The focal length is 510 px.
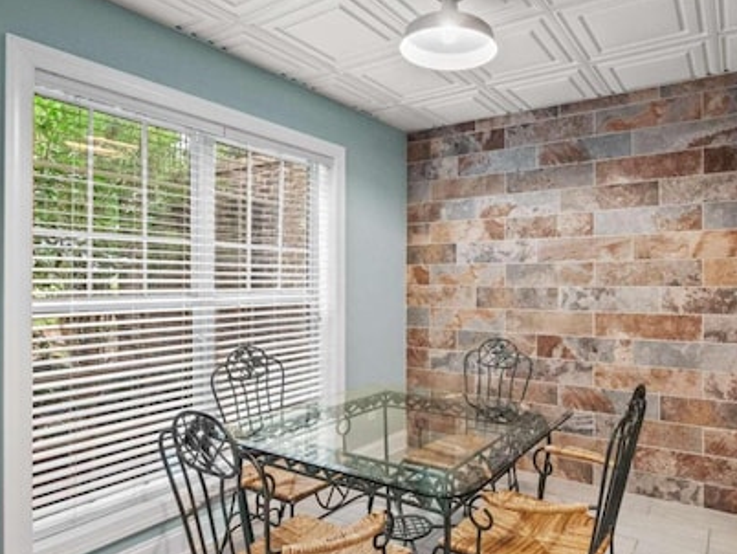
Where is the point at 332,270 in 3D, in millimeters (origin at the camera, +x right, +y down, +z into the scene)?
(-222, -46, 3737)

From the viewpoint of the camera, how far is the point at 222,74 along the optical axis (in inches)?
119

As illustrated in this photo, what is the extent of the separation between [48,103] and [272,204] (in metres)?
1.26

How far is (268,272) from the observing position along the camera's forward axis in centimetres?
339

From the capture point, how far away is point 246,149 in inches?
126

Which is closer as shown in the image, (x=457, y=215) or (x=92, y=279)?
(x=92, y=279)

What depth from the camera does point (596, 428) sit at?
3330mm

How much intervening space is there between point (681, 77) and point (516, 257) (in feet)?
5.35

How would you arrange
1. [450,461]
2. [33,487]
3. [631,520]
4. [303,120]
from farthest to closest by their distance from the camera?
1. [303,120]
2. [631,520]
3. [33,487]
4. [450,461]

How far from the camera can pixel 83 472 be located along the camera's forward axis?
250 centimetres

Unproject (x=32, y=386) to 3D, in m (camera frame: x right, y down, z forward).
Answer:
(-1.34, 0.45, 2.31)

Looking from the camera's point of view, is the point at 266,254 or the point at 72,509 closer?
the point at 72,509

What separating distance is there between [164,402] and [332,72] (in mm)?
2117

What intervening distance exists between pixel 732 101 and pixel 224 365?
344cm

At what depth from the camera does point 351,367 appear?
3.83 metres

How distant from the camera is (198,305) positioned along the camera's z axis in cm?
297

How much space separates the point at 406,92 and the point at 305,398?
2.21 m

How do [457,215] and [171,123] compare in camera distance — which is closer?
[171,123]

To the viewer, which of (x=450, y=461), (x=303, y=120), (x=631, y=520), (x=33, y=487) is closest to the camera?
(x=450, y=461)

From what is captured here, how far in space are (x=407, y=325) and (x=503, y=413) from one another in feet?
6.61

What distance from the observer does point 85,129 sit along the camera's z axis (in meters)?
2.53

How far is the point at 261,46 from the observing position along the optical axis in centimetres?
289

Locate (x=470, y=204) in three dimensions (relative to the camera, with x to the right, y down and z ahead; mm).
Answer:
(857, -589, 4032)
